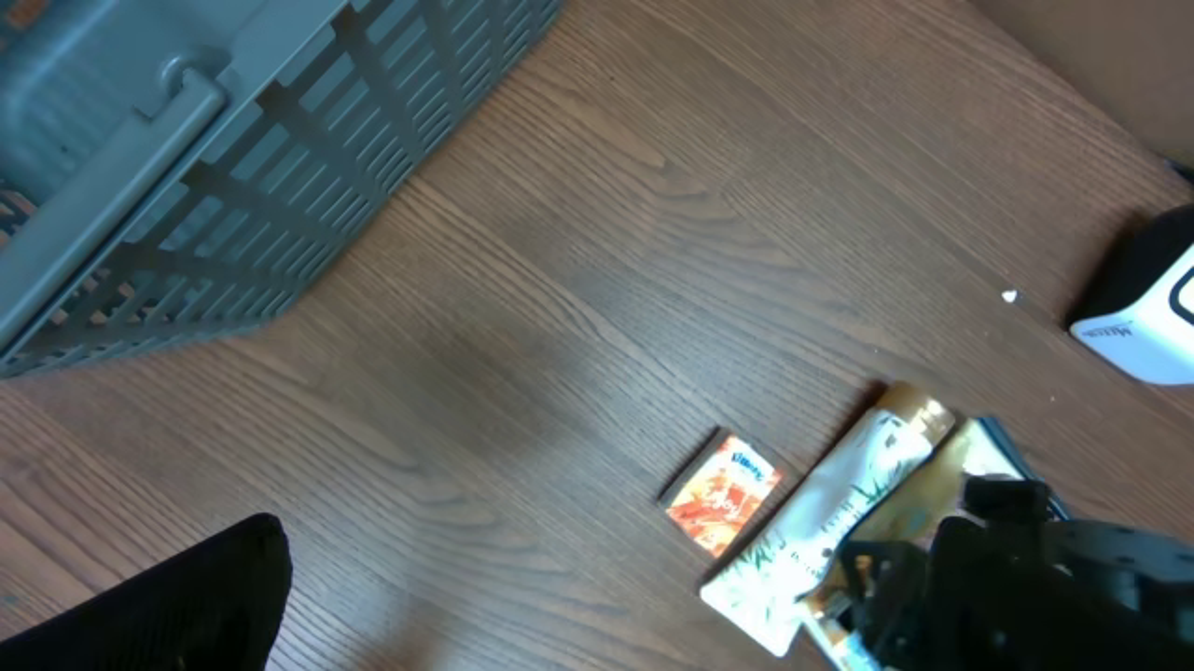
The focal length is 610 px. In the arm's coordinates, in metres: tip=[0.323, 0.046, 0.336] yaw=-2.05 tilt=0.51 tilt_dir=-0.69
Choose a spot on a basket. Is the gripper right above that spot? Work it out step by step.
Basket: at (189, 202)
Spot straight below the gripper: (542, 401)
Gap right in the picture ≈ -0.132 m
Gap up in the picture ≈ 0.085 m
Picture right, in the arm's axes = (cos(yaw), sin(yaw)) = (cos(-2.05), sin(-2.05)) = (-0.461, -0.887)
Picture up, in the arm's axes = (-sin(yaw), cos(yaw)) = (0.887, -0.461)
Move = gap right × picture right + gap up × picture up = -0.132 × (-0.461, -0.887) + 0.085 × (0.887, -0.461) = (0.136, 0.078) m
Target = tip + move = (0.323, 0.046) + (0.136, 0.078) = (0.459, 0.124) m
Distance to move = √(0.136² + 0.078²) = 0.157 m
Lined up (within 0.02 m)? 0.157 ≥ 0.02, so no
